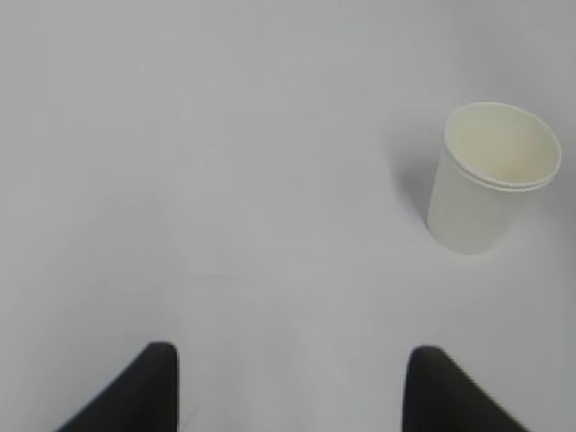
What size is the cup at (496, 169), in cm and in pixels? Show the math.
Real span ≈ 9.9 cm
Opposite edges: (480, 252), (510, 106)
Apparent span = sqrt((510 - 480)^2 + (252 - 106)^2) = 149 px
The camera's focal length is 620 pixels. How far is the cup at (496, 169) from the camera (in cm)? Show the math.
Depth = focal length * real span / apparent span = 620 * 9.9 / 149 = 41.2 cm
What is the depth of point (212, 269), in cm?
40.4
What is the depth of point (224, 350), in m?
0.368
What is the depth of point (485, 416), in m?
0.090
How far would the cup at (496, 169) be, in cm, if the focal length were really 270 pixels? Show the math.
Depth = focal length * real span / apparent span = 270 * 9.9 / 149 = 17.9 cm
